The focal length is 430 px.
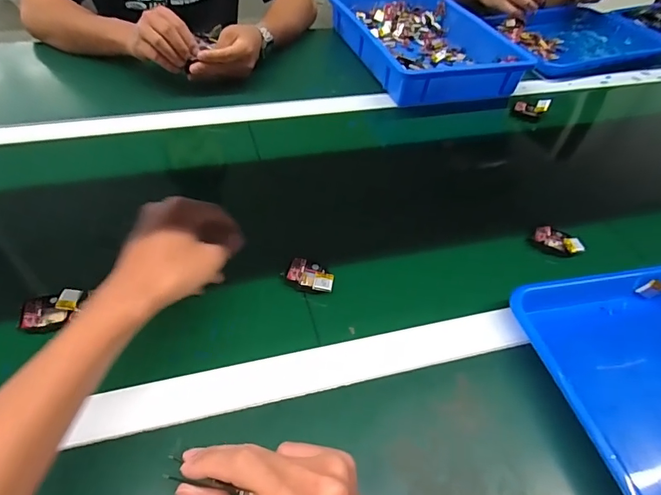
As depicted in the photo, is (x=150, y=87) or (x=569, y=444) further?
(x=150, y=87)

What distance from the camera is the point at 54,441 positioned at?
0.235m

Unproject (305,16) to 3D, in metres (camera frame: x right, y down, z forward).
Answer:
(-0.051, -0.442, 0.841)

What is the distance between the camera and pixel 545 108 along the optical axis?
72.6 cm

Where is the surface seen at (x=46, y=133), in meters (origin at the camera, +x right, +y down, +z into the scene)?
(-0.410, -0.165, 0.596)

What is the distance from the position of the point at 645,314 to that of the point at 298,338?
0.366m

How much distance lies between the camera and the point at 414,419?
14.49 inches

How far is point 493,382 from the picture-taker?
39.4cm

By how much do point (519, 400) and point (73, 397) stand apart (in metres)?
0.350

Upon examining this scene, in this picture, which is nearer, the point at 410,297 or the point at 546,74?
the point at 410,297

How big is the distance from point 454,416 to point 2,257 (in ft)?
2.533

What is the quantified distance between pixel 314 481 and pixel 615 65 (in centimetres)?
96.7

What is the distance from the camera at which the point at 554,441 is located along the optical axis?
0.358m

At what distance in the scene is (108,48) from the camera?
699mm

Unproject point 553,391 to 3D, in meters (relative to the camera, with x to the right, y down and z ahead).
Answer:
(0.189, 0.124, 0.374)

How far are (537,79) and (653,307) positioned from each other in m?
0.509

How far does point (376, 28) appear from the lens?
893 mm

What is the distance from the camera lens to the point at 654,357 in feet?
1.454

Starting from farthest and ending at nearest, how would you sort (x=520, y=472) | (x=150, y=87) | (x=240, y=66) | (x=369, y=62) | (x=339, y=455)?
(x=150, y=87) → (x=369, y=62) → (x=240, y=66) → (x=520, y=472) → (x=339, y=455)

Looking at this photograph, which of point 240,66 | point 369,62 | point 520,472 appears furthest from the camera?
point 369,62

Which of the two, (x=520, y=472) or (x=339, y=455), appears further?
(x=520, y=472)

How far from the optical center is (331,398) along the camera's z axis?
1.194 feet

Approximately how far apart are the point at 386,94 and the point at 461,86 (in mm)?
118
